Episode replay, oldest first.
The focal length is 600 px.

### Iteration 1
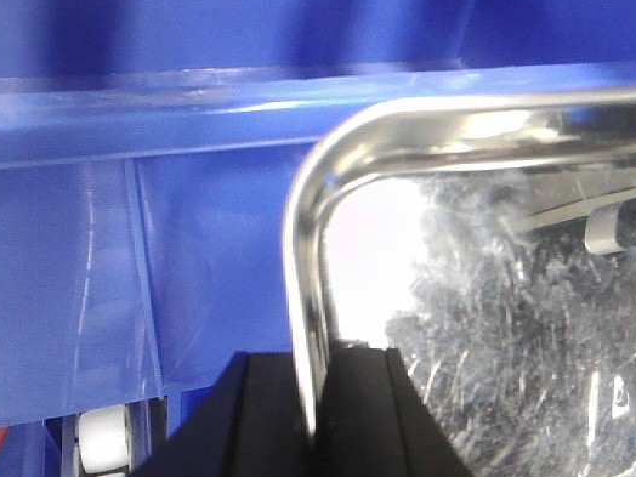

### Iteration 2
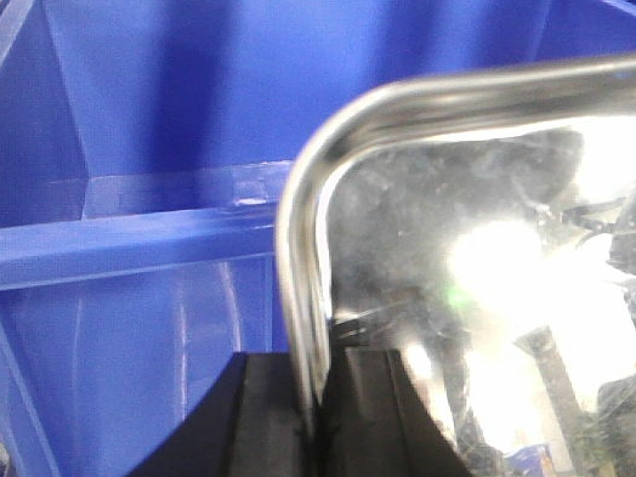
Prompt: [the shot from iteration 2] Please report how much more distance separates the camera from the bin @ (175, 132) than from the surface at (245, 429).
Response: Estimated 447 mm.

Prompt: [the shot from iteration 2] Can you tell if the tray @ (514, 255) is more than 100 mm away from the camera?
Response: yes


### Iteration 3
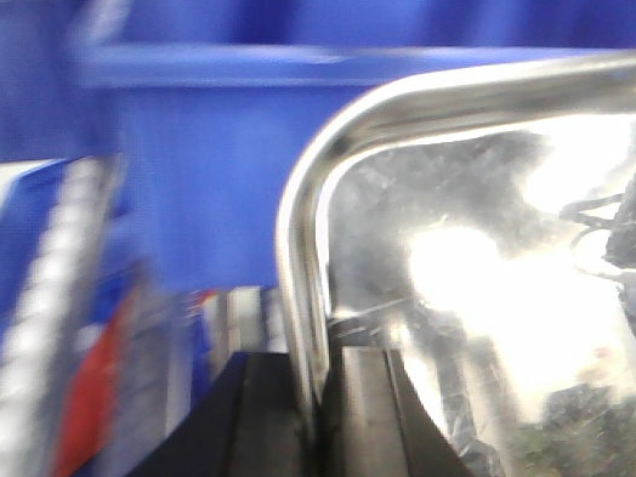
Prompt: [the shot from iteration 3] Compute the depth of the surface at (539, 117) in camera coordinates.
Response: Maybe 143 mm.

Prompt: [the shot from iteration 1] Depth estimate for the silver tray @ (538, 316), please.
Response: That's 168 mm.

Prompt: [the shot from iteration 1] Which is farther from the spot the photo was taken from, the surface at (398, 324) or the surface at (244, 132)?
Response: The surface at (244, 132) is further.

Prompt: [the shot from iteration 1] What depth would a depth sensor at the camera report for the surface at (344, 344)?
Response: 147 mm from the camera.

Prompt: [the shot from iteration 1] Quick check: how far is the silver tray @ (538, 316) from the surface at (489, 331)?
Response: My estimate is 16 mm.

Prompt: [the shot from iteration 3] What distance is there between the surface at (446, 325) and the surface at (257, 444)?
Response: approx 74 mm

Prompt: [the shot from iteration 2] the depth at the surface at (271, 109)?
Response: Depth: 545 mm.

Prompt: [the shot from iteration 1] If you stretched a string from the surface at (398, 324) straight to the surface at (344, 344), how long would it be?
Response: Around 16 mm.

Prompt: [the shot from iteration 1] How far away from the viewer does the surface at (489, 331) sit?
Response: Somewhere near 163 mm.

